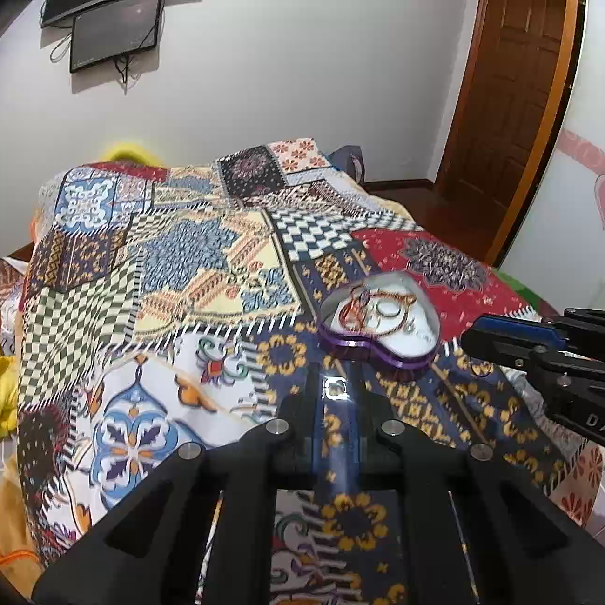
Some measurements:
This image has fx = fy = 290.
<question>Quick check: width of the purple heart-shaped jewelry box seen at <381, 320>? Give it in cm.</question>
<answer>9.8 cm</answer>
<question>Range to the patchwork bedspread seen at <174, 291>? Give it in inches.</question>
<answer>10.0 in</answer>
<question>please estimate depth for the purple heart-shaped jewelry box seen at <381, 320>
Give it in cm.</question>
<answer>23.7 cm</answer>
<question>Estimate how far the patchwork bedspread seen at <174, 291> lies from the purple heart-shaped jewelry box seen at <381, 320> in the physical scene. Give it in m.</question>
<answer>0.203 m</answer>
